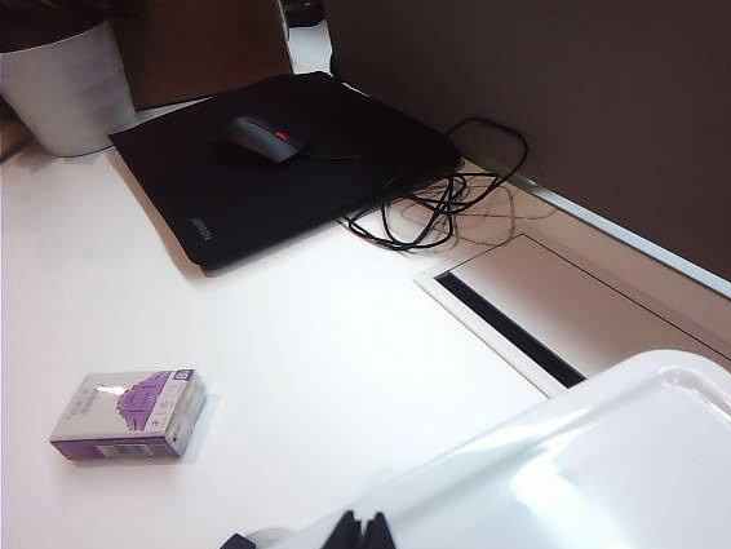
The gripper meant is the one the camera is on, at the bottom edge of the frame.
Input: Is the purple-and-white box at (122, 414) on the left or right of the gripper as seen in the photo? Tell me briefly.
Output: Left, that's it.
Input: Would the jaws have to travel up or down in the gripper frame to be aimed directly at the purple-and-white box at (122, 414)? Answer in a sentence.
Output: Move down.
